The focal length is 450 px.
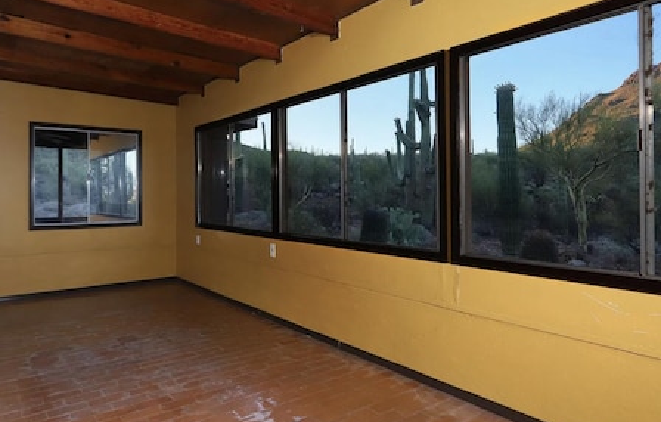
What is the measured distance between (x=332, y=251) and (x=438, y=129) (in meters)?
1.41

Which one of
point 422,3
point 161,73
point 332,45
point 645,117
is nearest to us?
point 645,117

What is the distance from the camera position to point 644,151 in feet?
7.26

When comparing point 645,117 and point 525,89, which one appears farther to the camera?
point 525,89

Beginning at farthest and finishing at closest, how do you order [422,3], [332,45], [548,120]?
[332,45], [422,3], [548,120]

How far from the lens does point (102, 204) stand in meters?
5.97

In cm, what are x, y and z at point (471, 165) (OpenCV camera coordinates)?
(89, -29, 290)

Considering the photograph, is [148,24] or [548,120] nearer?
[548,120]

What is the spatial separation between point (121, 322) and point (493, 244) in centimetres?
362

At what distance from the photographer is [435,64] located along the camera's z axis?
2996 mm

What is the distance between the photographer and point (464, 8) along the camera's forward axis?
9.30ft

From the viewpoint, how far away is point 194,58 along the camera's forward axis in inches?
182

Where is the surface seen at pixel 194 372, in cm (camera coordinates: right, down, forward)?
(-100, 117, 325)

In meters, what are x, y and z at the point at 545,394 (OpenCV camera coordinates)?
(1.17, 1.00, 2.55)

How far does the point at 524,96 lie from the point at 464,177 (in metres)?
0.59

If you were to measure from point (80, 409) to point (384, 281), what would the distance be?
2159 millimetres

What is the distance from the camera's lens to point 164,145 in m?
6.45

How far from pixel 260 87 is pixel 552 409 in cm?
379

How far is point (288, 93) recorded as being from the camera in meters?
4.32

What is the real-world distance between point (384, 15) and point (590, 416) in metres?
2.83

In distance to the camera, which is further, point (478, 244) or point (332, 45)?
point (332, 45)

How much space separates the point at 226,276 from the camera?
17.5 ft

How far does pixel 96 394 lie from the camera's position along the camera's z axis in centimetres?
287
